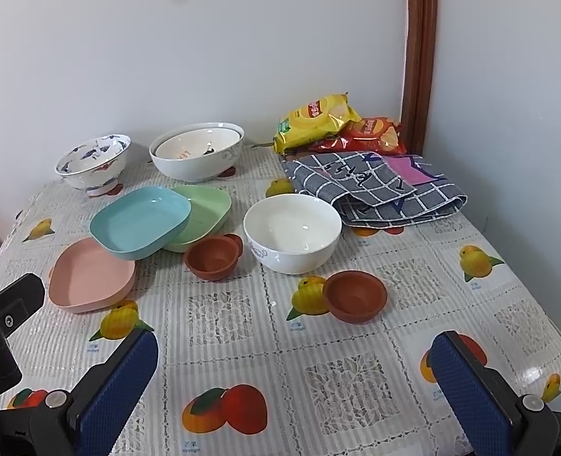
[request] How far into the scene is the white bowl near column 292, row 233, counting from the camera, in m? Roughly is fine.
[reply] 0.45 meters
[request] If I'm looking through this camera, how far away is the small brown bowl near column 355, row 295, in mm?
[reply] 365 millimeters
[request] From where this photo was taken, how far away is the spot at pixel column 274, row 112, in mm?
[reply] 734 millimeters
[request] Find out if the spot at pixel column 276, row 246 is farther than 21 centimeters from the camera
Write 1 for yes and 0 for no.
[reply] 1
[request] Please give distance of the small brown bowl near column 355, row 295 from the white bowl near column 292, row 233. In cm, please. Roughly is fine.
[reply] 13 centimeters
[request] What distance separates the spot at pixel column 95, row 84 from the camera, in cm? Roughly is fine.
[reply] 60 centimeters
